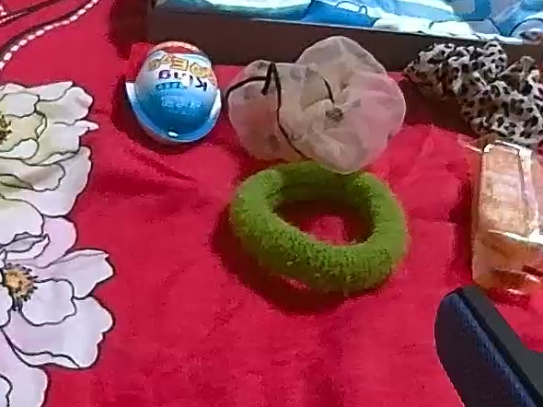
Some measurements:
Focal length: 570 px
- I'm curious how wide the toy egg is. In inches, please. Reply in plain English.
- I'd say 1.8 in.
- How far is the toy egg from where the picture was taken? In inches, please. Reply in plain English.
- 11.2 in.
